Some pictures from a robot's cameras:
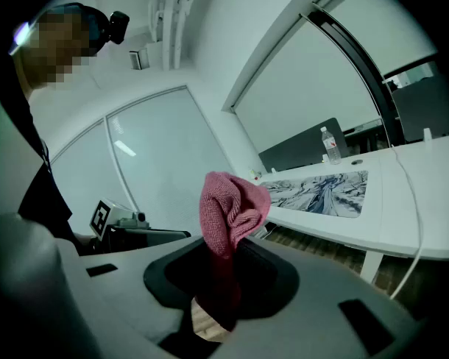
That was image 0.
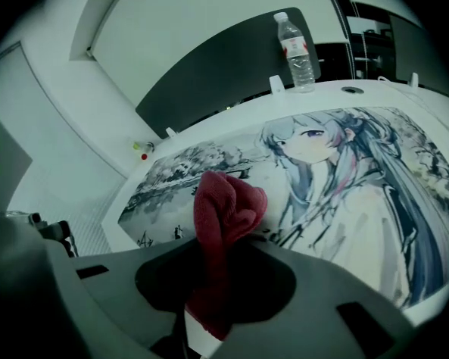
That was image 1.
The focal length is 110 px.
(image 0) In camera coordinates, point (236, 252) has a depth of 9.0cm.
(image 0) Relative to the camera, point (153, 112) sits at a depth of 111.9cm.
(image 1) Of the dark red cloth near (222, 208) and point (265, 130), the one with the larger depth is point (265, 130).
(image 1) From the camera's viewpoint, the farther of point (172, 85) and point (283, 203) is point (172, 85).
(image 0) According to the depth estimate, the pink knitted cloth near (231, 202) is 9.3cm from the camera.
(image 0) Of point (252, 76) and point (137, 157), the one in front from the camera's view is point (252, 76).
